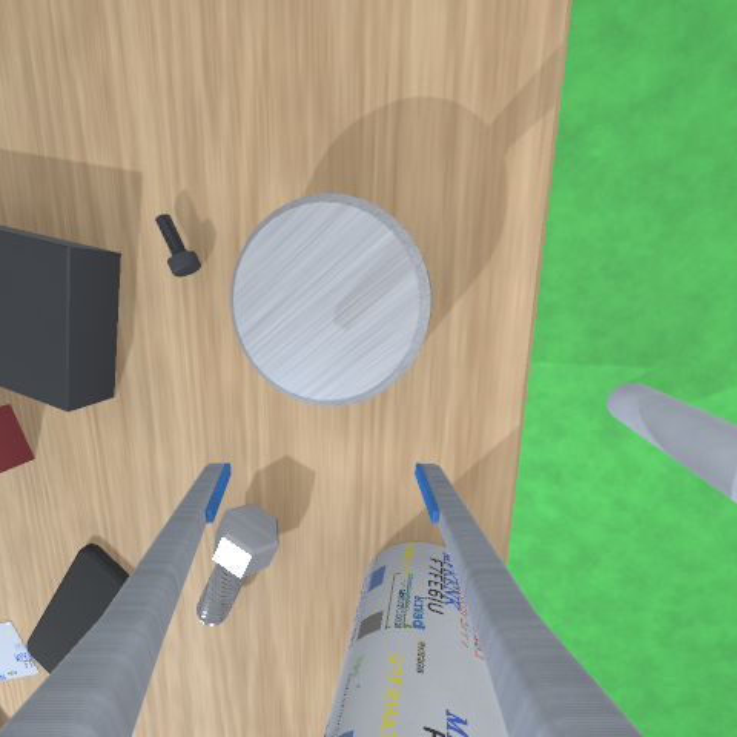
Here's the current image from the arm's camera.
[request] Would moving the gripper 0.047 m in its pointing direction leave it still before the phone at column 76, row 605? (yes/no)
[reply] Yes
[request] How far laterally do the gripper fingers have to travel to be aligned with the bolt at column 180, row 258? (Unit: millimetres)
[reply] 71 mm left
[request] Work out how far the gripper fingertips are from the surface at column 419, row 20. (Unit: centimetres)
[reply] ~18 cm
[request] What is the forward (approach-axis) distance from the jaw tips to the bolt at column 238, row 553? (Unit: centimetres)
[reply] ~3 cm
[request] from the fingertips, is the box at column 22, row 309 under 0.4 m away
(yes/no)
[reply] Yes
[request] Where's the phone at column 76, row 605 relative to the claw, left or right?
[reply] Left
